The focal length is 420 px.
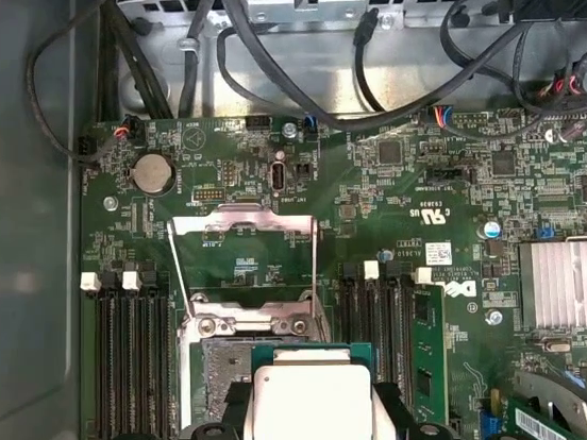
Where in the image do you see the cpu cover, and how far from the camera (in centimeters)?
[242, 221], 21.6 centimeters

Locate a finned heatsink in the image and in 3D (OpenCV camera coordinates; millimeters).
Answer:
(572, 282), at (133, 30, 200)

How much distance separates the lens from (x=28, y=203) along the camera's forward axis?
18.1 cm

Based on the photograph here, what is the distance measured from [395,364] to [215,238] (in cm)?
11.0

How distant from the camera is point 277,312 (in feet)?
0.668

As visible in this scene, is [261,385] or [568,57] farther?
[568,57]

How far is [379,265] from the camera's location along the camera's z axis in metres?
0.204

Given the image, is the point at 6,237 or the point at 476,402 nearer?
the point at 6,237

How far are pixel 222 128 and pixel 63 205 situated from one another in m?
0.089

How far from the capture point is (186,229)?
217 mm

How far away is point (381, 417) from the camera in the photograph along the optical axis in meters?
0.133

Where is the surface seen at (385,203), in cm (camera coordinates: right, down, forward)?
(4.7, -0.8, 21.8)

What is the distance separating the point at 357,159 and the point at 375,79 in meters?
0.052

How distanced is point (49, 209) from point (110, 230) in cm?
3.1

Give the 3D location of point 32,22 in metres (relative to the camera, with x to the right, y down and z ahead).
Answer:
(-0.118, -0.089, 0.190)

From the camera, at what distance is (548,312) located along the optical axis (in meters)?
0.199

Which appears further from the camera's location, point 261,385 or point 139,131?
point 139,131

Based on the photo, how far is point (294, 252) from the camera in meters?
0.216

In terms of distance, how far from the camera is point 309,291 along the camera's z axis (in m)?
0.213
